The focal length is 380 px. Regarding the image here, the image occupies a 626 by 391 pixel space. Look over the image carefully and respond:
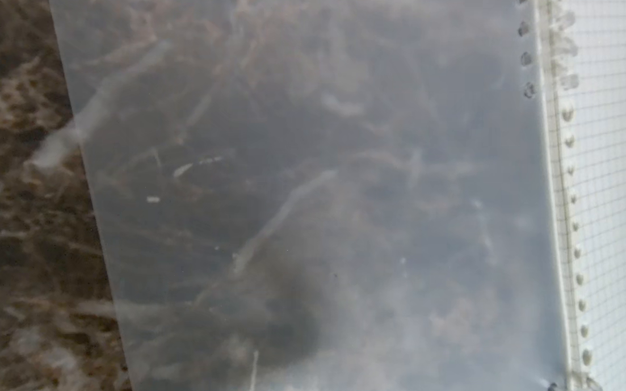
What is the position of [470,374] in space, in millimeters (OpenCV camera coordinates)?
(55, 60, 143)

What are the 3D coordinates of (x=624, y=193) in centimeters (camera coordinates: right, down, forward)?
(12.8, 0.0, 18.0)

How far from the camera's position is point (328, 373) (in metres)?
0.116

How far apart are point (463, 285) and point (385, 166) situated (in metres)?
0.051

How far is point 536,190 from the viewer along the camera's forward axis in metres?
0.156

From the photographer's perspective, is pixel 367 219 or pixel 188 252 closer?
pixel 188 252

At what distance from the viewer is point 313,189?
113 millimetres

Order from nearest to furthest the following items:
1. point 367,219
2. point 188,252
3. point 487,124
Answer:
point 188,252 < point 367,219 < point 487,124

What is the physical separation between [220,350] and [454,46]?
117mm

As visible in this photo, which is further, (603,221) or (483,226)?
(603,221)

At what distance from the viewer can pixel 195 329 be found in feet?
0.319

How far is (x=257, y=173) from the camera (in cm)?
10.5

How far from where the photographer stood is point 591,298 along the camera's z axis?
17.2 centimetres

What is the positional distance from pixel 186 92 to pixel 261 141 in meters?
0.023

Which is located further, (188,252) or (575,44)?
(575,44)

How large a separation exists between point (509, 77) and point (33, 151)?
0.151 metres

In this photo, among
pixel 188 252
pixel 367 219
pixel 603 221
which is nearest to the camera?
pixel 188 252

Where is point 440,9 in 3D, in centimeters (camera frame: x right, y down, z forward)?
(4.0, -5.6, 13.3)

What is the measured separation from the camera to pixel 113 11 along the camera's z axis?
0.087 meters

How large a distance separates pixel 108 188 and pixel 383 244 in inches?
3.24

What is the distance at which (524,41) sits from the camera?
0.496 ft

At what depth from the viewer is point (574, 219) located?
0.546 ft

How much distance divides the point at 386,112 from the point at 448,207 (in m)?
0.038
